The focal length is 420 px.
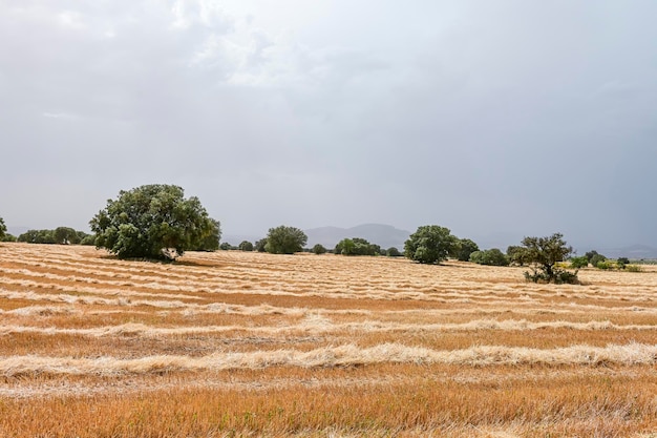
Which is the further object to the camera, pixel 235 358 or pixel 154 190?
pixel 154 190

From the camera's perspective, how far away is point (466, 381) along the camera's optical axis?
796 centimetres

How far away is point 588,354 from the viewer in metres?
9.91

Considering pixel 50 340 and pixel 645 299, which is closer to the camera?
pixel 50 340

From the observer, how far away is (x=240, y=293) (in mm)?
25047

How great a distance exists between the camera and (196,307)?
1823 centimetres

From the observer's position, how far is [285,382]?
765cm

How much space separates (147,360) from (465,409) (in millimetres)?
6127

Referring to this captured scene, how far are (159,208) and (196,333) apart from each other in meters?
42.2

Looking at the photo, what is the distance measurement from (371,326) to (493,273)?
1848 inches

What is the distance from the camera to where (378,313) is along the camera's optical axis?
17.5 m

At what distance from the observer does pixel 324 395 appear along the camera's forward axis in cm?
666

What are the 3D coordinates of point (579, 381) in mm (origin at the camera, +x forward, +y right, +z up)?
(7988, 4826, -3124)

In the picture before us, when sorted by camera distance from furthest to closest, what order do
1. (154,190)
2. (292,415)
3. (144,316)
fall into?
(154,190)
(144,316)
(292,415)

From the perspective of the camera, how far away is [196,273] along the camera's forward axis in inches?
1474

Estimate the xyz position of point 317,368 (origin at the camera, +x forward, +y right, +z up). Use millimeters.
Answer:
(8859, -235, -3174)

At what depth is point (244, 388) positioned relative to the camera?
7.26 meters

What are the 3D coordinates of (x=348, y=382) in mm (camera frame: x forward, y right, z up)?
(7844, 386, -3087)

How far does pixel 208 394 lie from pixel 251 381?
1.24 meters

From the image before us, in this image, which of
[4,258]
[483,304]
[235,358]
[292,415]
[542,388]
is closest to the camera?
[292,415]

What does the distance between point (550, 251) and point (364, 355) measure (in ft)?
115

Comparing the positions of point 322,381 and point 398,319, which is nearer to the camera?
point 322,381

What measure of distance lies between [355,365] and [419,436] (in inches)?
149
